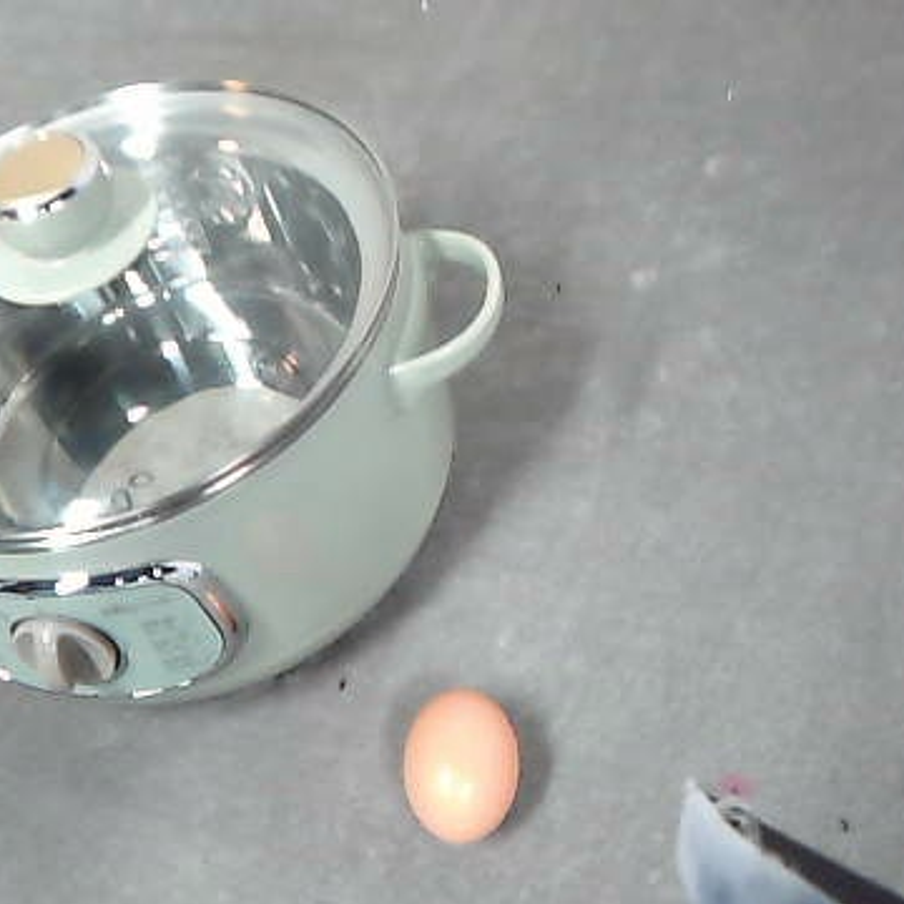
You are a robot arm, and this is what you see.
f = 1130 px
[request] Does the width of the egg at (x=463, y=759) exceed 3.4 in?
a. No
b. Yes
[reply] a
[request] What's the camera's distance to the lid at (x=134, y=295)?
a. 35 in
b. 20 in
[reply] b
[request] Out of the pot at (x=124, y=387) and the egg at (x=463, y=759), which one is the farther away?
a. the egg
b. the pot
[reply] b
